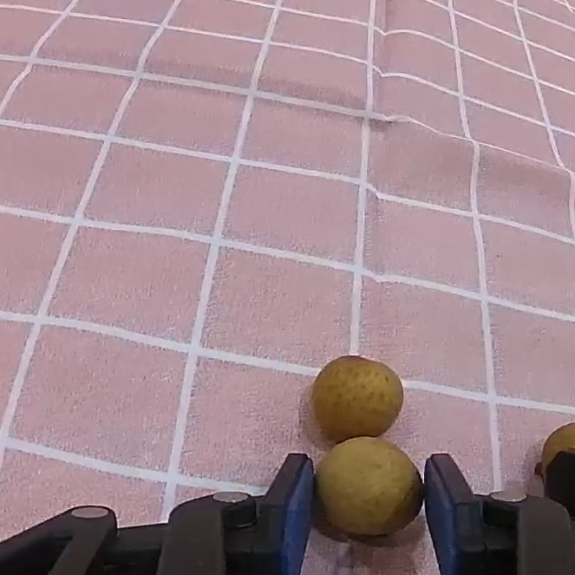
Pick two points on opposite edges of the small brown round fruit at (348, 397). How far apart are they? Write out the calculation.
True span ≈ 2.4 cm
Edges: (312, 404), (401, 389)
Span in pixels = sqrt((401 - 312)^2 + (404 - 389)^2) = 90 px
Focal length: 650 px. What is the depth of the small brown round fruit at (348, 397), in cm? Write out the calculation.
Distance from the camera = focal length * true span / span in pixels = 650 * 2.4 / 90 = 17.3 cm
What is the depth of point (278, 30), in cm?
27.4
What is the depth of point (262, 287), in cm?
19.9
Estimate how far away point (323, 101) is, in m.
0.254
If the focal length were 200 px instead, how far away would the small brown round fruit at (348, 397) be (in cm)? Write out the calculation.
Distance from the camera = focal length * true span / span in pixels = 200 * 2.4 / 90 = 5.3 cm
